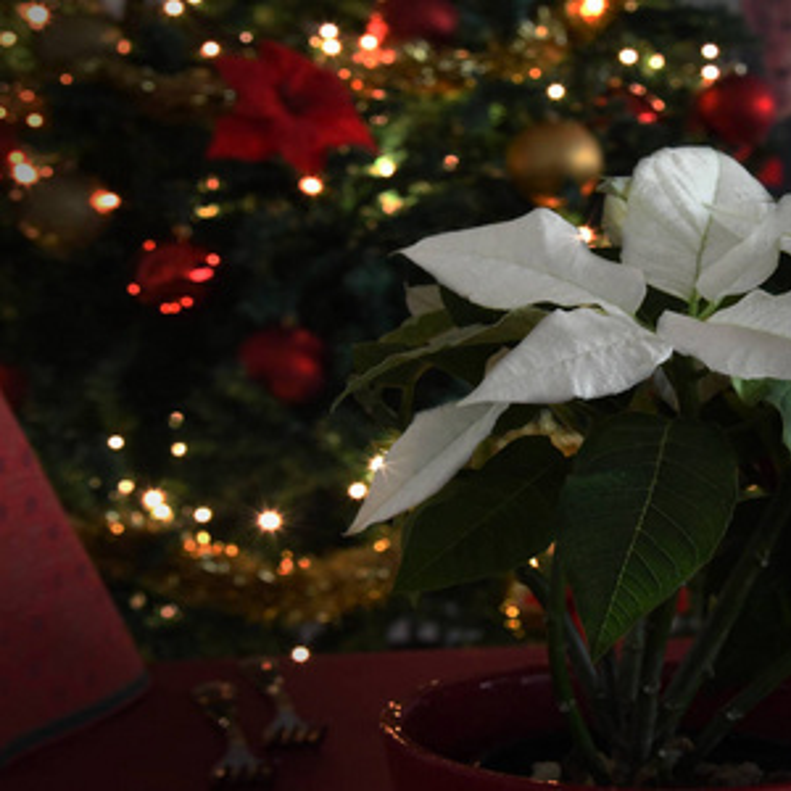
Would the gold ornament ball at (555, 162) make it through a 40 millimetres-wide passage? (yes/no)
No.
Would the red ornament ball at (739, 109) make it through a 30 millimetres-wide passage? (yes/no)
No.
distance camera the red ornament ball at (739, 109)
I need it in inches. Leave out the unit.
57.8
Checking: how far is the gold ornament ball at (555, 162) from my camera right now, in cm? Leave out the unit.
135.3
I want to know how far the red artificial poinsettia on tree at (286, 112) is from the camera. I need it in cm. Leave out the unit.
132.0
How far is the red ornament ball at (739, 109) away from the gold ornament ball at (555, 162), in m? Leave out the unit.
0.187
